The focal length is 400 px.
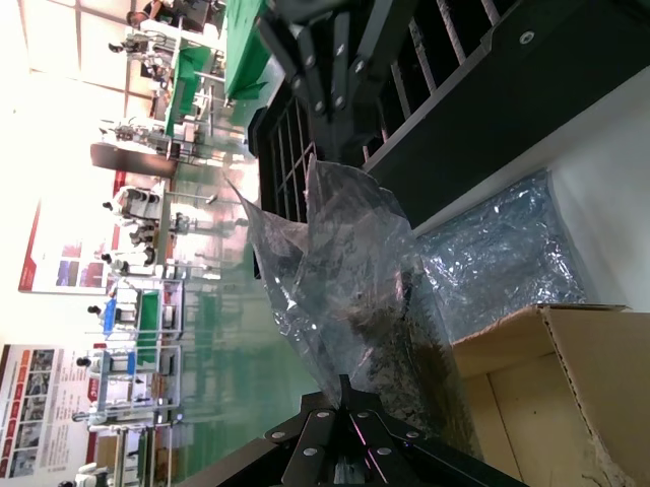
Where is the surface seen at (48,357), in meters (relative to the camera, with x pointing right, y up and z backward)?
(-4.480, -1.899, -6.444)

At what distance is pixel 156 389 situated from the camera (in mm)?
6142

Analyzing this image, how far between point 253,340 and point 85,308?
15.535 ft

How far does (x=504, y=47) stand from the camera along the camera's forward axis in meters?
0.296

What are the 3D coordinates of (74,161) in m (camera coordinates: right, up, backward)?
(-4.591, 1.480, -7.322)

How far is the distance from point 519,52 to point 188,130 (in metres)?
6.614

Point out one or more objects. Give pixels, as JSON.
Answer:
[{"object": "bag", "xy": [335, 274]}]

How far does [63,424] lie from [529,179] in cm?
782.3

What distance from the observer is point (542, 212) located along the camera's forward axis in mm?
404

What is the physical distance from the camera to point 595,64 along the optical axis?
32.8cm

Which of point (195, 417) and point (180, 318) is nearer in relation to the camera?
point (195, 417)

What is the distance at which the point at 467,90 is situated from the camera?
1.087 ft

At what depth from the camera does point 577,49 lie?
1.020ft

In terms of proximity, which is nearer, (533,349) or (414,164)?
(533,349)

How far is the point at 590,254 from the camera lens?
36.2 cm

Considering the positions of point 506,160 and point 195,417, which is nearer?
point 506,160

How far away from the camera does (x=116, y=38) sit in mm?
6618

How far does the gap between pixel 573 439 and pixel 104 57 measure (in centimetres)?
844.3
